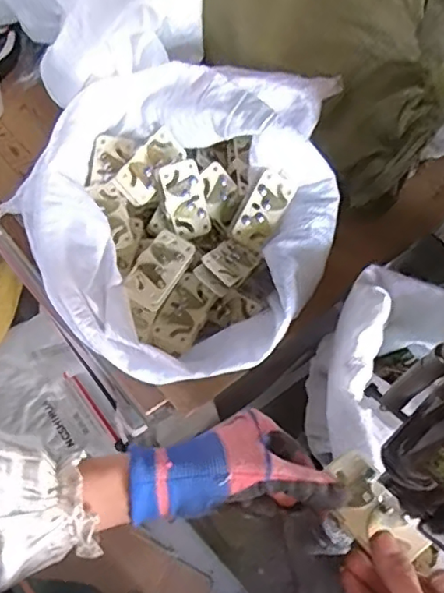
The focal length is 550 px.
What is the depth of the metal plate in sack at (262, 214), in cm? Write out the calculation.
Edge pixels: (281, 170), (241, 244)
Actual span ≈ 8.8 cm
Apparent span = √((281 − 241)² + (244 − 170)²) = 84 px
Depth = focal length × actual span ÷ apparent span = 550 × 8.8 ÷ 84 = 57.6 cm
